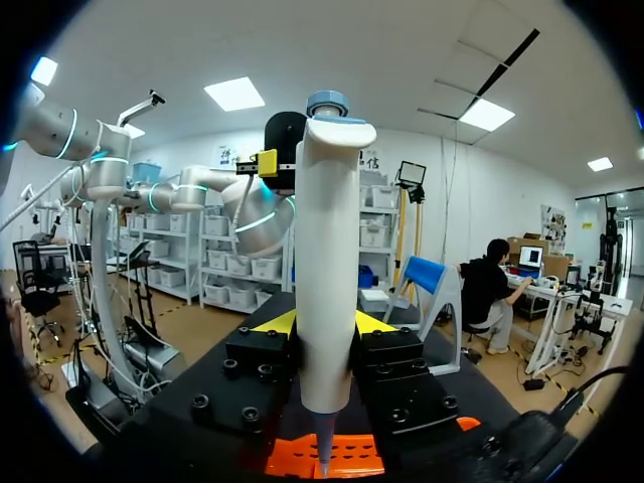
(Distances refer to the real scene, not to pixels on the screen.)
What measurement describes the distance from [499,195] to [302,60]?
10.989 ft

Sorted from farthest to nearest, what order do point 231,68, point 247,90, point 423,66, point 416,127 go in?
point 416,127, point 247,90, point 231,68, point 423,66

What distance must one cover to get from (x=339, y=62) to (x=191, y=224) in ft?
8.66

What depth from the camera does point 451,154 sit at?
2619 millimetres

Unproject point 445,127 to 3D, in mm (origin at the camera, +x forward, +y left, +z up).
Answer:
(2319, -1637, 1491)

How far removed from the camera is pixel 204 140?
2.90 metres

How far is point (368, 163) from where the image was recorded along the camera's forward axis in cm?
271.6

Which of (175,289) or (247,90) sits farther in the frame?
(175,289)

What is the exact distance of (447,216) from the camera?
262.6cm

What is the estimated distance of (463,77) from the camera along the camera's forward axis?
1283 mm

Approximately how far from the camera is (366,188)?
7.342ft

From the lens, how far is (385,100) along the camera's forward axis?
2.00m

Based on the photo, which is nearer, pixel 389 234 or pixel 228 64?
pixel 228 64

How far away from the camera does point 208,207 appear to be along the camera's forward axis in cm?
266.6

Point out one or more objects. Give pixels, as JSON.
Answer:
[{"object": "pipette", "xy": [324, 273]}]

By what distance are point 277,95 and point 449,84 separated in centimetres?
189.7

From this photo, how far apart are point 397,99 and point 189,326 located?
11.161ft

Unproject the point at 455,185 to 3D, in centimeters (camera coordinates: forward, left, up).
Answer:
(262.1, -187.2, 72.4)
